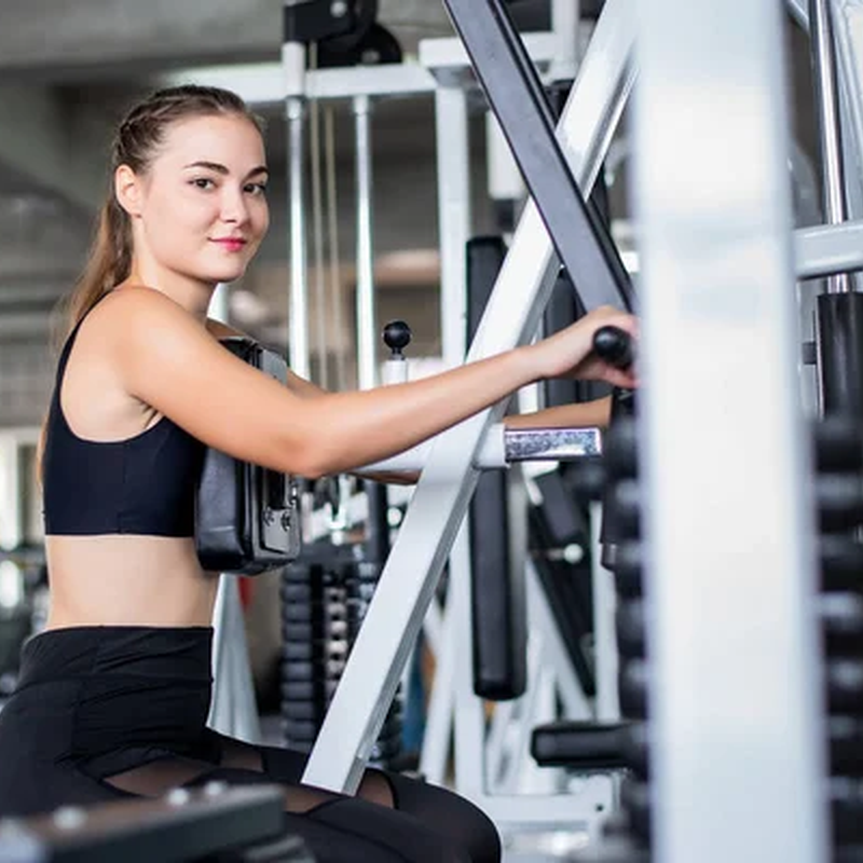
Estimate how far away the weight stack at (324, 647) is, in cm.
255.7
